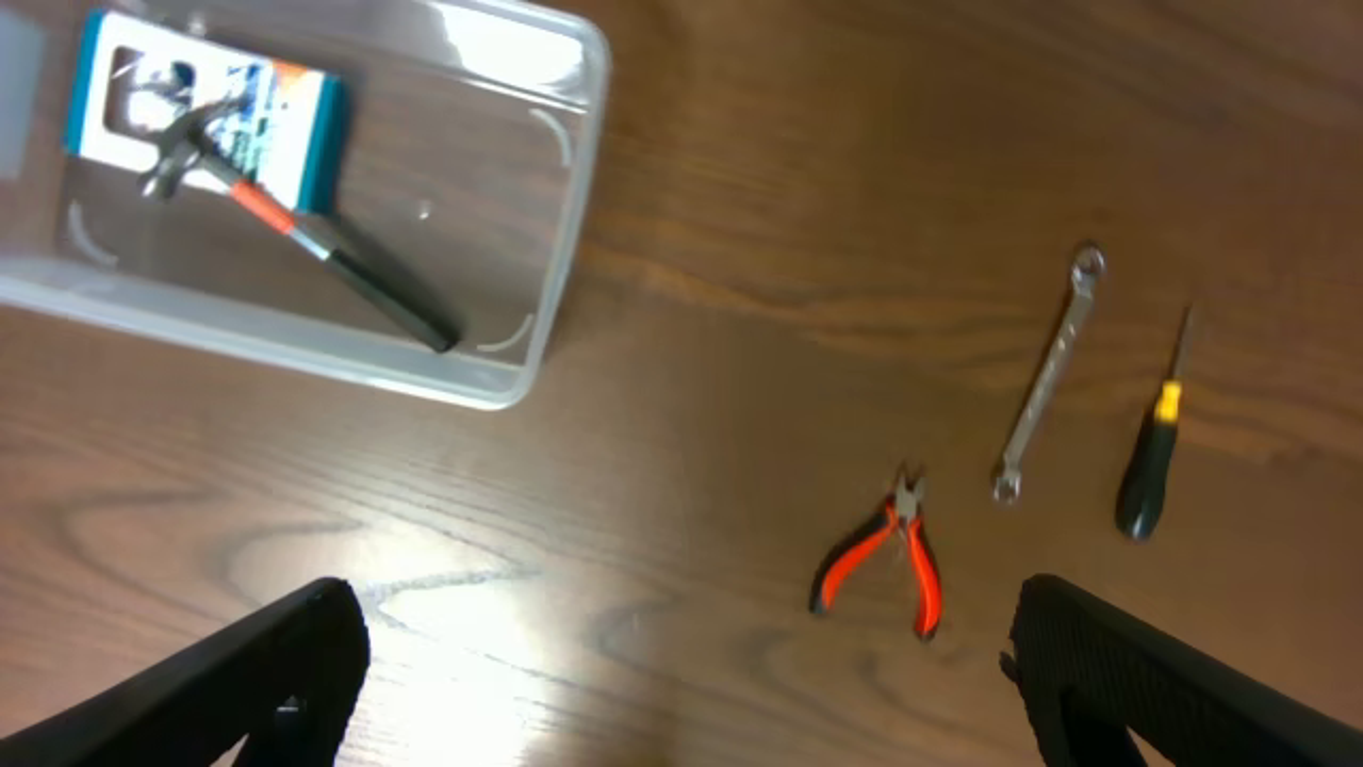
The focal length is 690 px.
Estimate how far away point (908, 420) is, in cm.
43.1
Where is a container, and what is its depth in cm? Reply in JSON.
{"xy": [475, 75], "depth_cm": 40.5}
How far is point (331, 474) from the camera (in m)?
0.416
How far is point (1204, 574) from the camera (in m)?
0.446
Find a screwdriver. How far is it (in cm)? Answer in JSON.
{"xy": [1146, 469], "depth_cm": 42.8}
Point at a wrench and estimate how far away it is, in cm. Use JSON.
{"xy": [1087, 269], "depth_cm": 42.8}
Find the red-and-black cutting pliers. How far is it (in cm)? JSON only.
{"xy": [897, 520], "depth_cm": 43.0}
